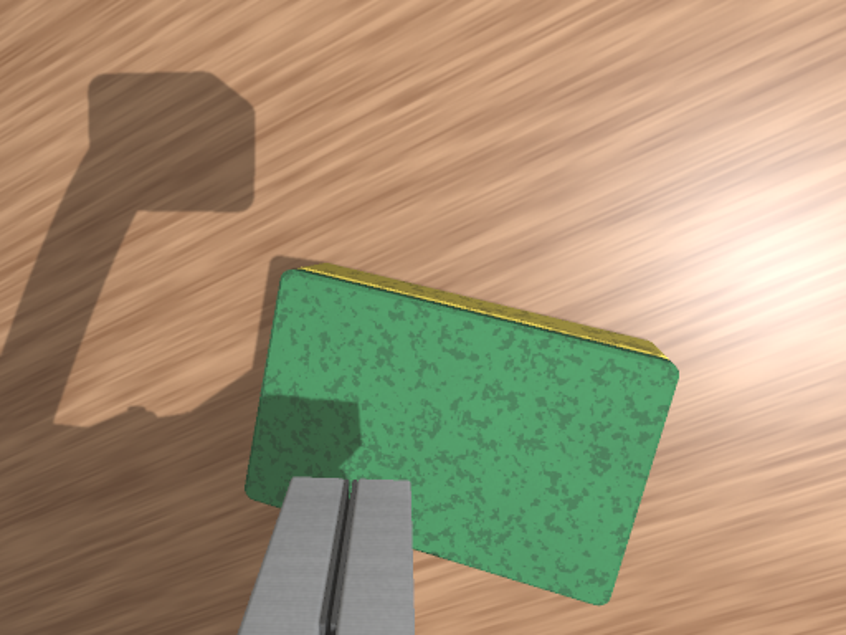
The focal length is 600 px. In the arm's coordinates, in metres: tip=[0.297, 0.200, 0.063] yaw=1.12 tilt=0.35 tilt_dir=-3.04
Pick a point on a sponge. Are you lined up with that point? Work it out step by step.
Sponge: at (465, 422)
Where the gripper would land: (401, 427)
Gap right in the picture ≈ 0.015 m
Gap up in the picture ≈ 0.003 m
Picture right, in the arm's axes = (cos(yaw), sin(yaw)) = (cos(1.12), sin(1.12)) = (0.436, 0.900)
Picture up, in the arm's axes = (-sin(yaw), cos(yaw)) = (-0.900, 0.436)
Move = gap right × picture right + gap up × picture up = 0.015 × (0.436, 0.900) + 0.003 × (-0.900, 0.436) = (0.004, 0.015) m
Goal = tip + move = (0.297, 0.200) + (0.004, 0.015) = (0.301, 0.215) m
Distance to move = √(0.004² + 0.015²) = 0.016 m
Lined up (within 0.02 m)? 0.016 < 0.02, so yes
